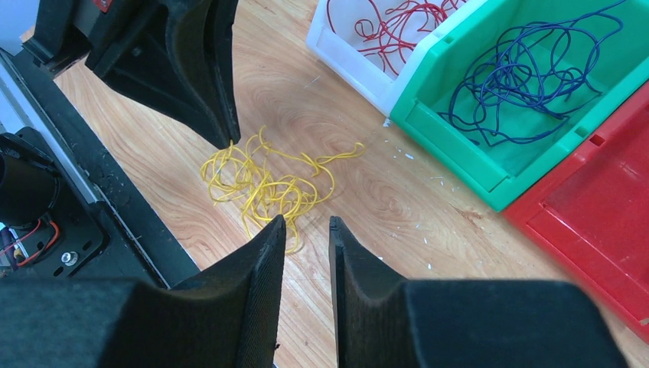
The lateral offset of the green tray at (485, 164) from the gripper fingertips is 13.0 cm right.
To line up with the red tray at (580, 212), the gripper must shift right.
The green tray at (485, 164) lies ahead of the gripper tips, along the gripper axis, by 9.0 cm.
